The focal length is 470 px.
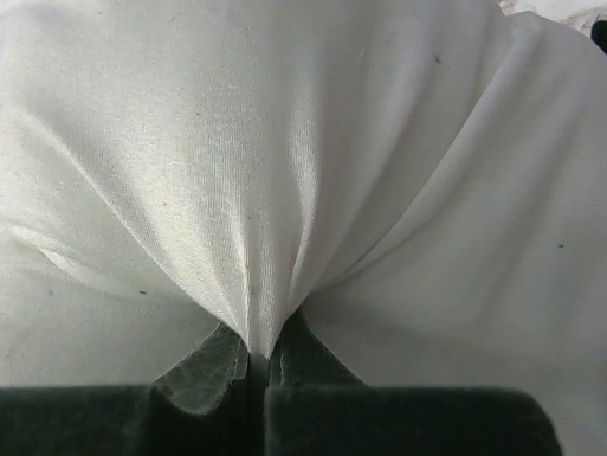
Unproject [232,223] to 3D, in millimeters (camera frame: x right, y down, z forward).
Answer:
(-16, -1, 101)

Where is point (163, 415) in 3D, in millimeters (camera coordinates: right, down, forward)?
(-12, 15, 37)

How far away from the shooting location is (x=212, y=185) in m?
0.102

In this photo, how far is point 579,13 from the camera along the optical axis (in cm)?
54.8

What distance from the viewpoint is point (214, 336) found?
0.100 metres

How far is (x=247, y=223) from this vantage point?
10.1cm

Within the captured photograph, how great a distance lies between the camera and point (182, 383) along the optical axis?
2.91 inches

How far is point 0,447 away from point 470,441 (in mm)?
31

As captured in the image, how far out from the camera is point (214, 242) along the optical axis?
4.03 inches

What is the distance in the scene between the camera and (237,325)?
10.1cm

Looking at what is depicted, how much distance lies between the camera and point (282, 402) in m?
0.033

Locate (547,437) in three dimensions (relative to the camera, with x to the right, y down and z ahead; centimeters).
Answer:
(1.7, 1.4, 3.2)

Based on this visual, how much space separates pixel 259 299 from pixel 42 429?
0.238 ft

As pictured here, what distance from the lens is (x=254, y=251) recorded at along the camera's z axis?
10.2 centimetres
